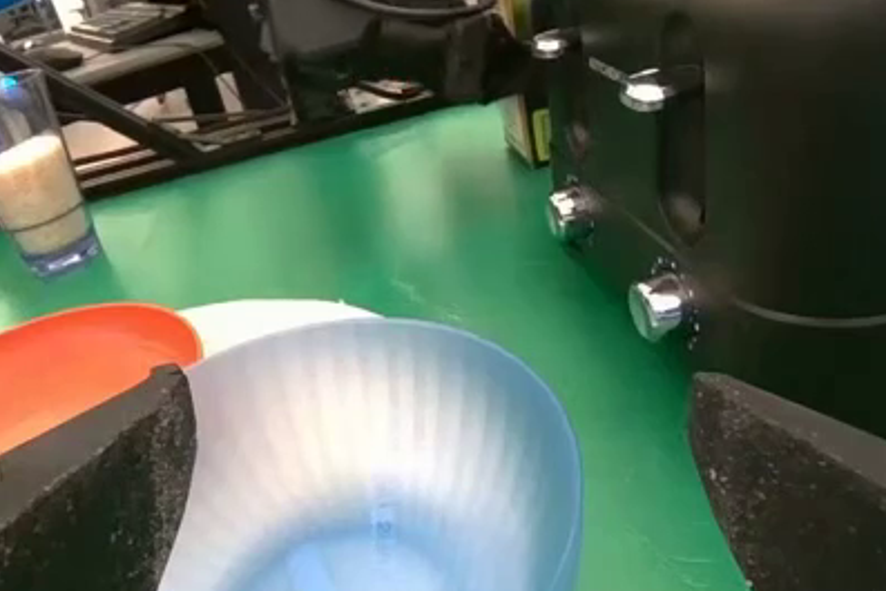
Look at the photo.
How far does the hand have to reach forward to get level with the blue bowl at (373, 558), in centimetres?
10.8 cm.
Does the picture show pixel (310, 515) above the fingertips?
No.
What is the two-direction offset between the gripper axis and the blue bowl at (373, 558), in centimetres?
Left 0.9 cm; down 12.6 cm.
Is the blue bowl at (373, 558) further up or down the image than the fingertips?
Down.
